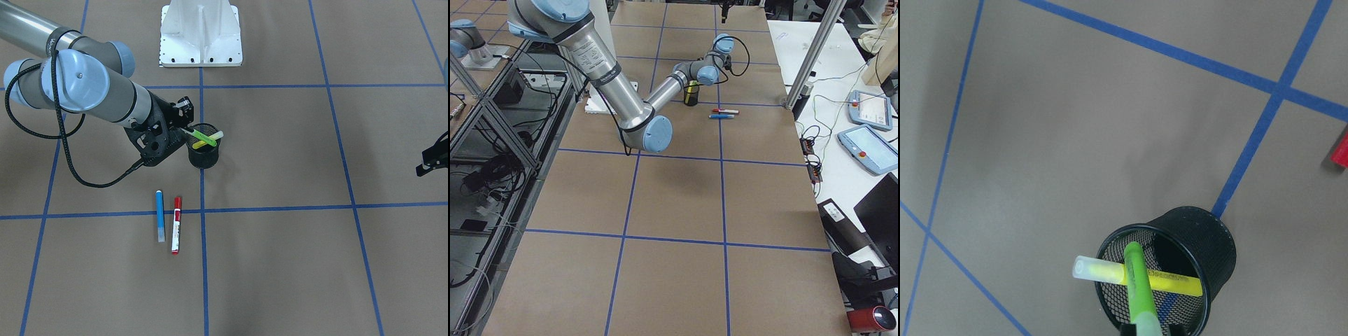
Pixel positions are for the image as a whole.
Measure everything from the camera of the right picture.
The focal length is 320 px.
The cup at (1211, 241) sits 25.5 centimeters from the camera.
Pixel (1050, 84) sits 38.4 centimeters from the camera.
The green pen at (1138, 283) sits 20.1 centimeters from the camera.
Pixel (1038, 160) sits 40.1 centimeters from the camera.
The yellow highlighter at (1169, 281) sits 25.0 centimeters from the camera.
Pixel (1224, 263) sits 25.7 centimeters from the camera.
